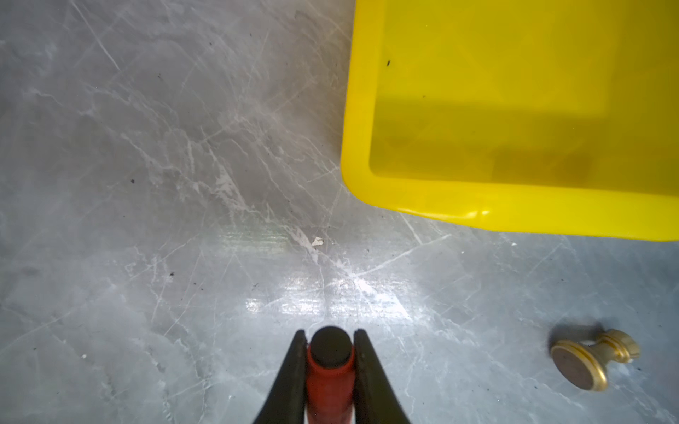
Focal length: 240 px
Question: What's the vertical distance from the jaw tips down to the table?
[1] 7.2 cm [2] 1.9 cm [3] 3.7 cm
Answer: [1] 7.2 cm

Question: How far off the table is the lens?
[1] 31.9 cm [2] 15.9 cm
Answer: [2] 15.9 cm

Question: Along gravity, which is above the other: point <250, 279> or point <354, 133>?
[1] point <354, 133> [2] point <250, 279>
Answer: [1] point <354, 133>

